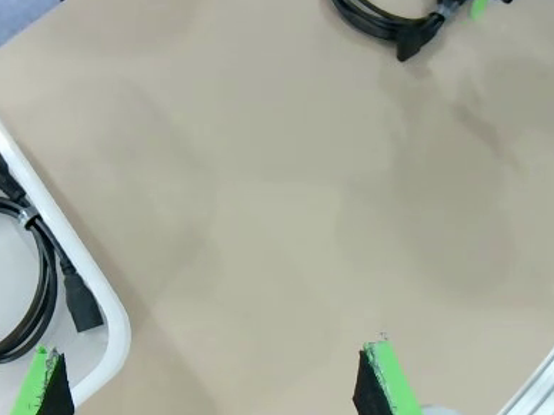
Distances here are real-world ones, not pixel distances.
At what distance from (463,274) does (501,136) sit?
151 millimetres

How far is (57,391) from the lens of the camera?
11.9 centimetres

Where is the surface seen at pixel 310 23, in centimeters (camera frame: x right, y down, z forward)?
(3.7, -18.8, 50.8)

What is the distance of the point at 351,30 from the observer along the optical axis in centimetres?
50.9

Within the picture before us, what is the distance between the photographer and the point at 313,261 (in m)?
0.44

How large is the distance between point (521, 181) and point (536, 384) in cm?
27.4

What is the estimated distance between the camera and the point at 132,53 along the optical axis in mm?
485

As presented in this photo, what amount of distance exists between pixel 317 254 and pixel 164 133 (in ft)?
0.58

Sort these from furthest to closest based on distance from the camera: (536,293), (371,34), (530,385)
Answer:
1. (530,385)
2. (371,34)
3. (536,293)

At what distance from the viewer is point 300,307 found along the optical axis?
0.43m

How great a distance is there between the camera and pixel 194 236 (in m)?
0.44

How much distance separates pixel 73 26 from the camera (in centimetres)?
49.1

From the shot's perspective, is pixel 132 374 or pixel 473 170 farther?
pixel 473 170

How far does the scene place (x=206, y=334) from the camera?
16.42 inches

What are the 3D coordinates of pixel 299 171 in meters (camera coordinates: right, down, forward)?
(0.020, -0.032, 0.463)

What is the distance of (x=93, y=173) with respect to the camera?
0.45 meters

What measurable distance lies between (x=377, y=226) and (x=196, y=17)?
27.5cm

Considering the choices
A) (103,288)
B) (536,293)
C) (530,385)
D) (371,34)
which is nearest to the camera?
(103,288)

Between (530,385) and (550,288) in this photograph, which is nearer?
(550,288)

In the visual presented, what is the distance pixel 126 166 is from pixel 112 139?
0.104ft

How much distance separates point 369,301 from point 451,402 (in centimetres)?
12.0

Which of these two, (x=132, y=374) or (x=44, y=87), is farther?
(x=44, y=87)

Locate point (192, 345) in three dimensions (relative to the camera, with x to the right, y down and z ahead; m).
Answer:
(-0.069, 0.115, 0.413)
